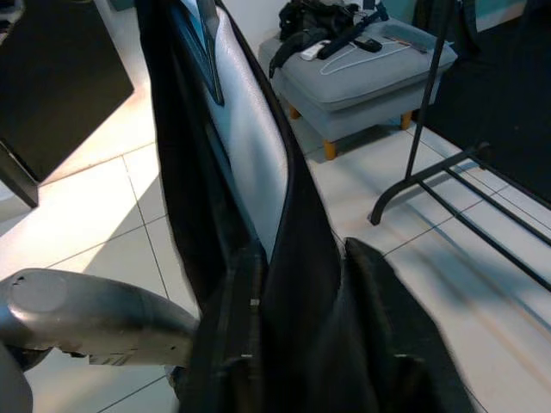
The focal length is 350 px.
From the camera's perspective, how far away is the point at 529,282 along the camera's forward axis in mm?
889

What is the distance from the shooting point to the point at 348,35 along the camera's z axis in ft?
3.842

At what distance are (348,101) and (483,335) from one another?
71.0 centimetres

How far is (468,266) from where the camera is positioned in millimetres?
935

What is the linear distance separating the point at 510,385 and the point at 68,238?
134.0cm

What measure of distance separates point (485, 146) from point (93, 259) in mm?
1289

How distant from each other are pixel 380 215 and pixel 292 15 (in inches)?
28.78

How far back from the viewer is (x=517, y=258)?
0.931 m

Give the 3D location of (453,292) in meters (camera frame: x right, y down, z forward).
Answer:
(0.454, 0.238, 0.891)

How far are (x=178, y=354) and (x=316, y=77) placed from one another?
881 mm

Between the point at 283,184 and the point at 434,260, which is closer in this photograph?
the point at 283,184

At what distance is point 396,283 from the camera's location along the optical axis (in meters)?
0.078

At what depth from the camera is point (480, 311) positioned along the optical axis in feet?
2.811

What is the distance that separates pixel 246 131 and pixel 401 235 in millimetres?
1012

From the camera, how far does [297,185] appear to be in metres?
0.083

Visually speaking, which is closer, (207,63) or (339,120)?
(207,63)

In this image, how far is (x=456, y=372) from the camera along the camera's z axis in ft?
0.209

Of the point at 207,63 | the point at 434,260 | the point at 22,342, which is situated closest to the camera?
the point at 207,63

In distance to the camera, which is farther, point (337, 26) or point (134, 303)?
point (337, 26)

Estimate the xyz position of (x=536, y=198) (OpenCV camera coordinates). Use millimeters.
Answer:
(791, -7, 1054)

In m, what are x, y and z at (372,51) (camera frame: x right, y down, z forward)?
(0.309, -0.483, 1.122)

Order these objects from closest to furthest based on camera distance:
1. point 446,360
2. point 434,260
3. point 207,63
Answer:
1. point 446,360
2. point 207,63
3. point 434,260

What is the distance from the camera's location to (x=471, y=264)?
3.077ft
